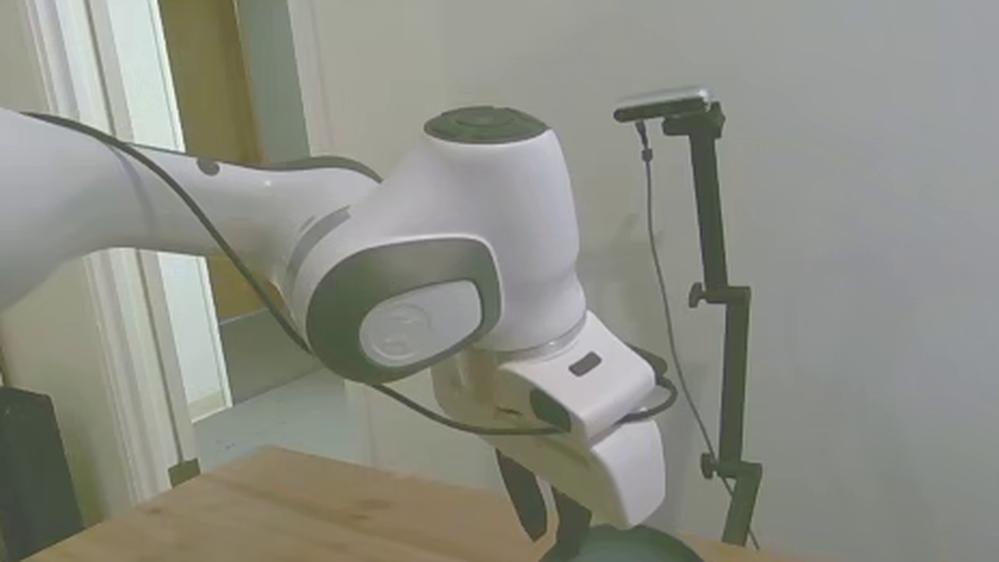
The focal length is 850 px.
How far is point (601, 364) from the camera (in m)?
0.50
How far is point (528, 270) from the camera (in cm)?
47.3
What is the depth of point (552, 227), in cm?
46.7
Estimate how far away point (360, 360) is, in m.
0.46
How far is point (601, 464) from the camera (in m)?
0.50
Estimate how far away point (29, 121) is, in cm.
40.4
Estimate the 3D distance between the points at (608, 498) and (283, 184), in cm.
28.2
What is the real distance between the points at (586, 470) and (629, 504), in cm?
3.4
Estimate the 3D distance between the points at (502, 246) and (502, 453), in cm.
21.5
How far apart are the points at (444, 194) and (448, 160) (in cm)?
1.8
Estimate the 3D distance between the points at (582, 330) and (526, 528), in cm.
21.1
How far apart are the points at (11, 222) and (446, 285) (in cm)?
21.1
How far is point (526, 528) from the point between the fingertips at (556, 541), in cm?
2.5
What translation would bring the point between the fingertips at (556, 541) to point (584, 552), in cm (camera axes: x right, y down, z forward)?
1.6, 0.3, -2.3
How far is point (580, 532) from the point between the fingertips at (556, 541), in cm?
5.0
